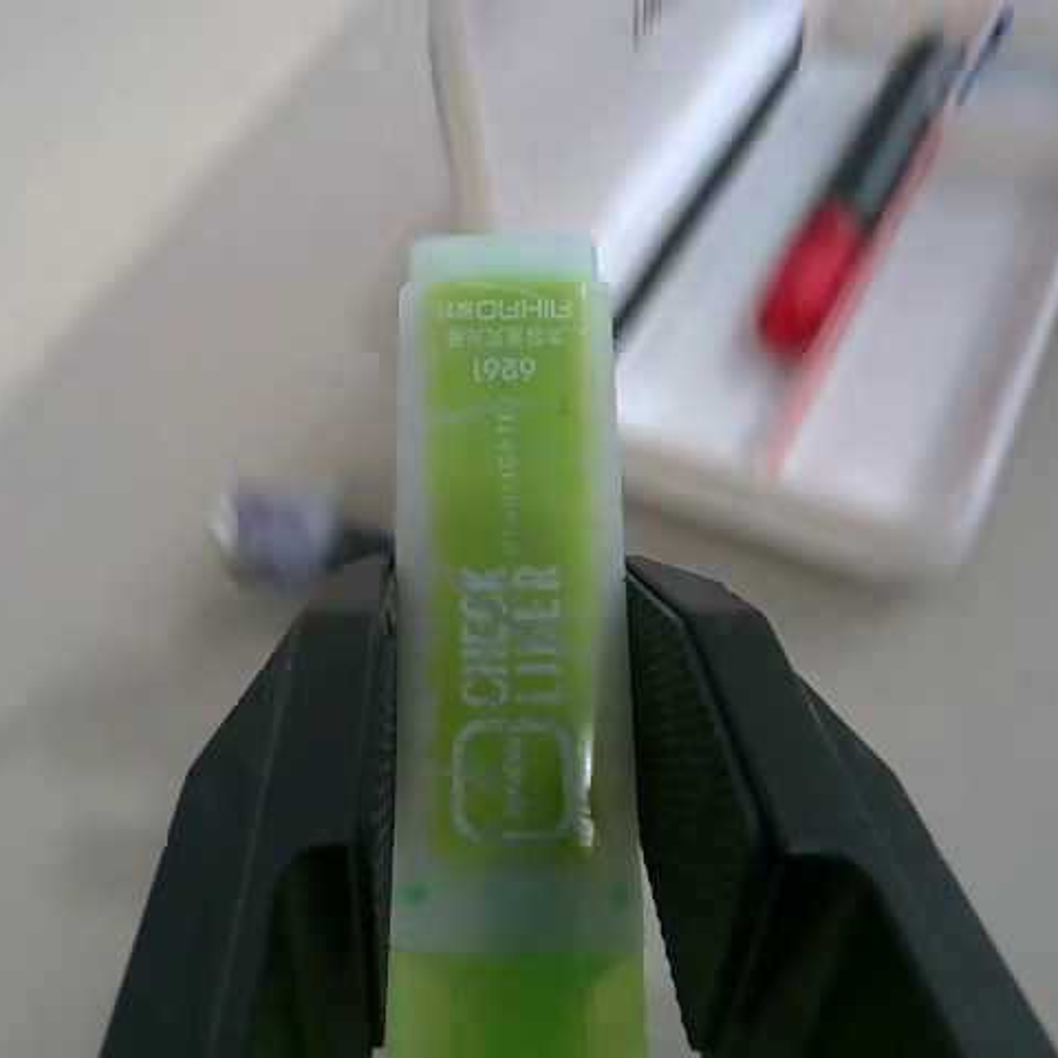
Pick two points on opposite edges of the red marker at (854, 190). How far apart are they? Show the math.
Real span ≈ 1.7 cm
Edges: (832, 178), (888, 209)
Span in the image = sqrt((888 - 832)^2 + (209 - 178)^2) = 64 px
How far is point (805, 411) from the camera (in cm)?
18.7
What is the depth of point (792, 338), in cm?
20.2
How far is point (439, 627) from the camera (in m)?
0.088
